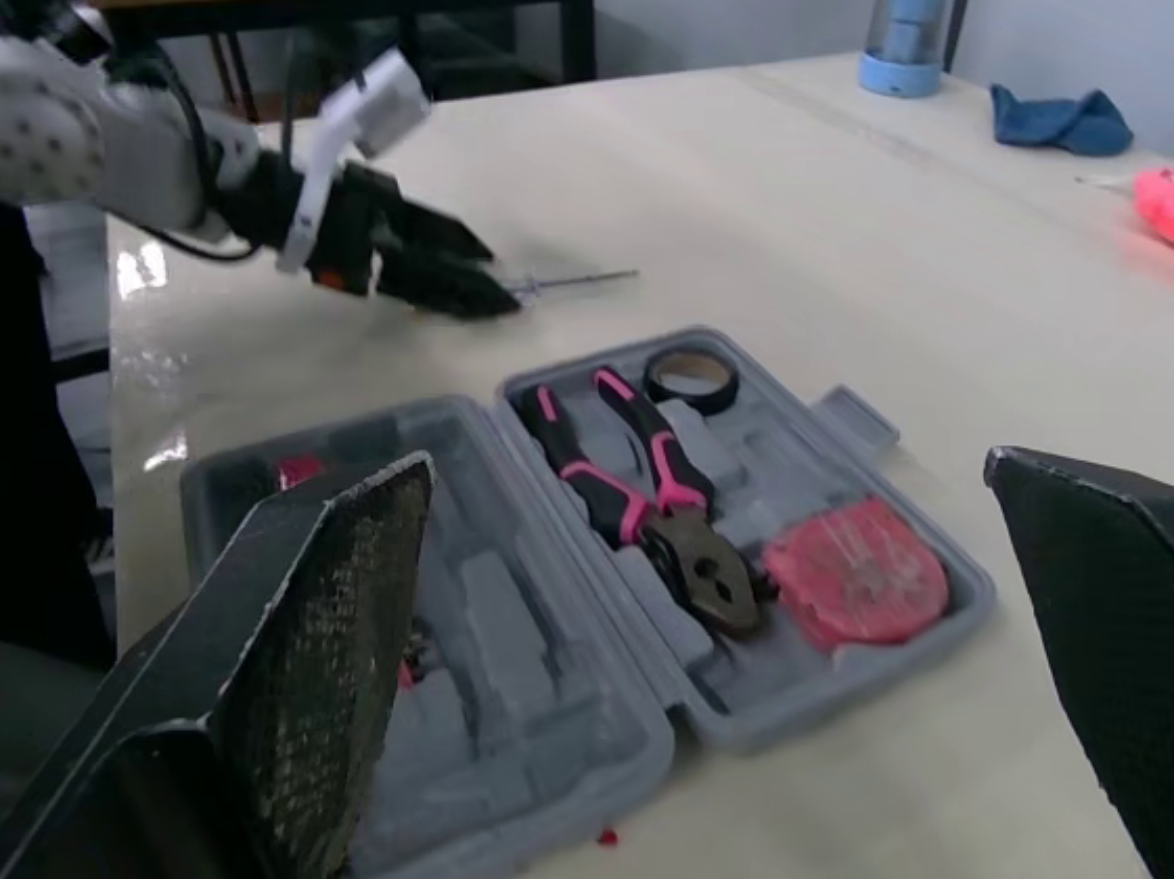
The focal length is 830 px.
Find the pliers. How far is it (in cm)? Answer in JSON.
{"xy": [708, 574], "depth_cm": 29.2}
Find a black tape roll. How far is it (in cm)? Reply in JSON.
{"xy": [681, 363], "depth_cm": 38.6}
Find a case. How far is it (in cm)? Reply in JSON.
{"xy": [532, 739], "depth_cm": 24.7}
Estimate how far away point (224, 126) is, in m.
0.390
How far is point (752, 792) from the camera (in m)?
0.241
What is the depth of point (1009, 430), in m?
0.384
